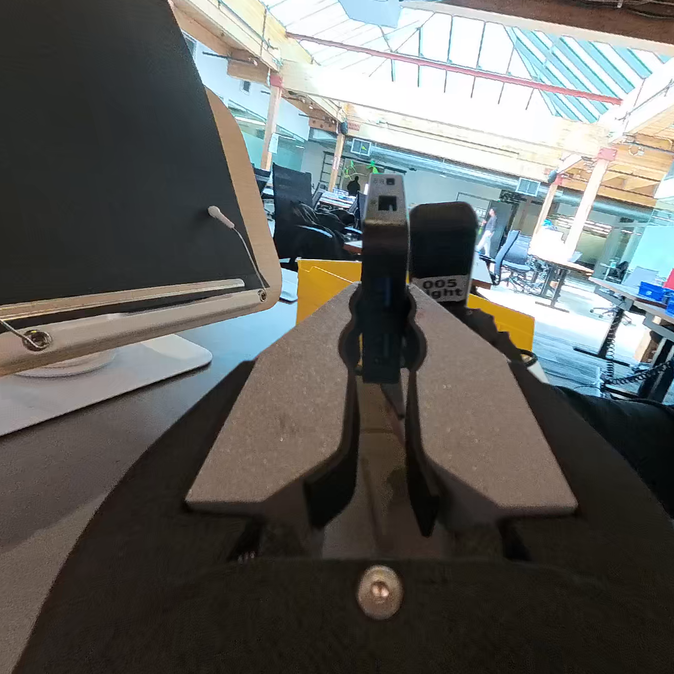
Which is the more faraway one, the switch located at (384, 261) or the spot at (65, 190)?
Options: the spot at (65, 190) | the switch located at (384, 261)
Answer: the spot at (65, 190)
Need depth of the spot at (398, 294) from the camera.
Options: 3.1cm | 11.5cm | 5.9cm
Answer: 11.5cm
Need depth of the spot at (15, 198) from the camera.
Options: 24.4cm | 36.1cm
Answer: 24.4cm
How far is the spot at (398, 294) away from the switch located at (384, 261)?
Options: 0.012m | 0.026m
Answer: 0.012m
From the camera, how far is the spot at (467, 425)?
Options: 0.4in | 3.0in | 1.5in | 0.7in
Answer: 3.0in
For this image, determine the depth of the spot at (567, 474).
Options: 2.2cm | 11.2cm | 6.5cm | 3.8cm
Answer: 6.5cm
